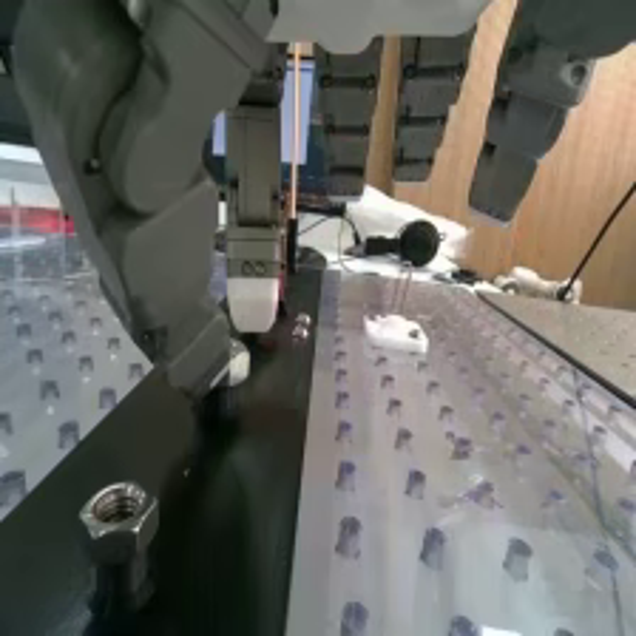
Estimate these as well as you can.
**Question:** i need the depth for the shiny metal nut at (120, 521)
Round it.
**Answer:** 0.08 m

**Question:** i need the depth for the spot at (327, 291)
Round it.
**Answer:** 0.36 m

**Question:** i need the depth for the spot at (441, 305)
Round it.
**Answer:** 0.37 m

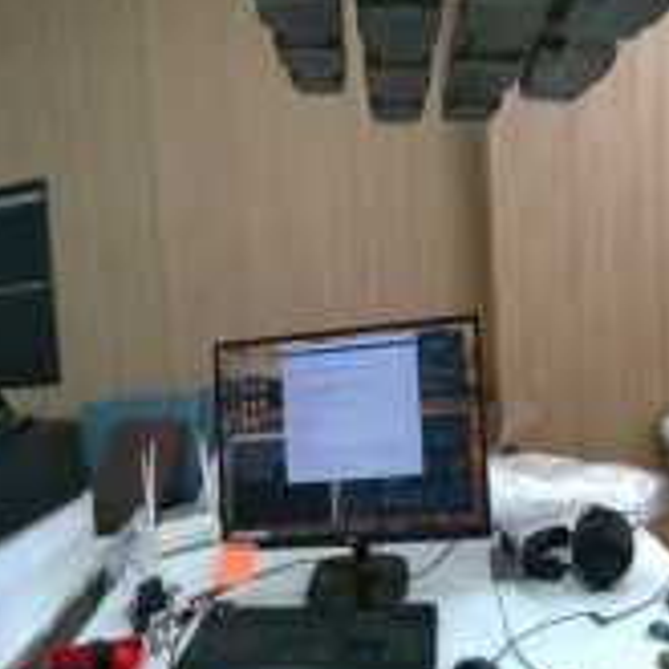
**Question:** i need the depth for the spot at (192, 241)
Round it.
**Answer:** 2.67 m

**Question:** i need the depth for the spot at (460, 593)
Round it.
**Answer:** 1.03 m

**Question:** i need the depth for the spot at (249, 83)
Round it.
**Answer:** 2.61 m

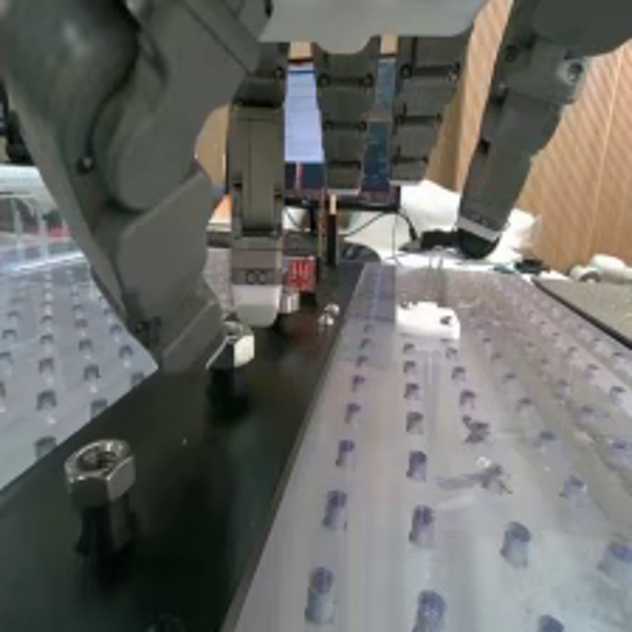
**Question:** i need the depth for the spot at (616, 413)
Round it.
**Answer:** 0.16 m

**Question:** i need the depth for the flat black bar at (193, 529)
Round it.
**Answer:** 0.09 m

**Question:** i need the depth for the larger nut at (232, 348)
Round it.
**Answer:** 0.14 m

